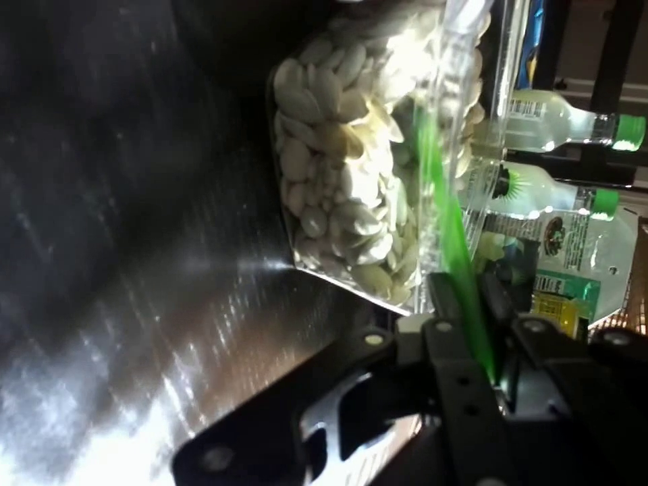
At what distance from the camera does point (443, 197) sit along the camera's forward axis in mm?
172

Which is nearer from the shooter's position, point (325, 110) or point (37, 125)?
point (37, 125)

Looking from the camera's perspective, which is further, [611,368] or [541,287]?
[541,287]

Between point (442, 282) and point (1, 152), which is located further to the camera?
point (442, 282)

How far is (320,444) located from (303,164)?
0.09m

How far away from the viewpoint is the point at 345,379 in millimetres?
104

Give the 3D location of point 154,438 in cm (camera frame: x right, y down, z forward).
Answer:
(-5.0, 5.8, 15.1)

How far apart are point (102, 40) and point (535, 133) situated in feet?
1.09

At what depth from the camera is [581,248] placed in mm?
497

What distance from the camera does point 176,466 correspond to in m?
0.08

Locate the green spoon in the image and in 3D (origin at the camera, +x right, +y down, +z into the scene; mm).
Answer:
(449, 210), at (44, -11, 170)

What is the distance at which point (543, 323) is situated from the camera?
0.12 m

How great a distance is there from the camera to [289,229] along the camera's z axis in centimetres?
19.5

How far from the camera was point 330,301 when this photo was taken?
0.27 metres

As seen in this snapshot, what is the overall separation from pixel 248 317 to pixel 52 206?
0.315 ft

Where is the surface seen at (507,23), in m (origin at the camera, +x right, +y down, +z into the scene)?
(0.105, -0.125, 0.276)

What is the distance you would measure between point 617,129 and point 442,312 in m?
0.30

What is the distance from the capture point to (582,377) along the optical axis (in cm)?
9.3
